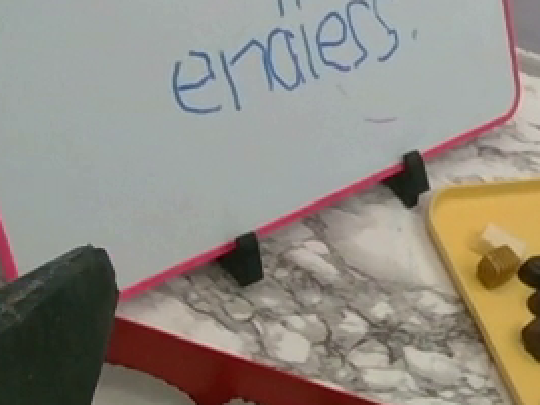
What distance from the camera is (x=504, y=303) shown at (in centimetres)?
59.0

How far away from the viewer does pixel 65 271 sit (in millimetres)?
136

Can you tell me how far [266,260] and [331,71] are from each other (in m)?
0.13

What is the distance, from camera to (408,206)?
633 millimetres

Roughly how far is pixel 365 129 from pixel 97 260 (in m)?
0.46

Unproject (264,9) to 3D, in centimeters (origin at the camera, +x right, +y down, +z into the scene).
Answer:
(-0.2, -11.9, 53.7)

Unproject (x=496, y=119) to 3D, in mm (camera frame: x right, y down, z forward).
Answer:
(180, -65, 672)

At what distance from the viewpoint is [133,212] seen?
0.50m

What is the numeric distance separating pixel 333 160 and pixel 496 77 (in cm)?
17.5

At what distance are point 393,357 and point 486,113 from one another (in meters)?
0.22

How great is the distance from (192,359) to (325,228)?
0.560 ft

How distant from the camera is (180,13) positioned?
50.5 cm

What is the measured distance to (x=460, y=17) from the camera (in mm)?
637

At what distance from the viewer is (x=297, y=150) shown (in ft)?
1.85

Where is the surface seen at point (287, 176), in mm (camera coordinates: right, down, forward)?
(13, -17, 559)

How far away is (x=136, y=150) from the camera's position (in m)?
0.50

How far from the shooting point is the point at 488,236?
0.61 m
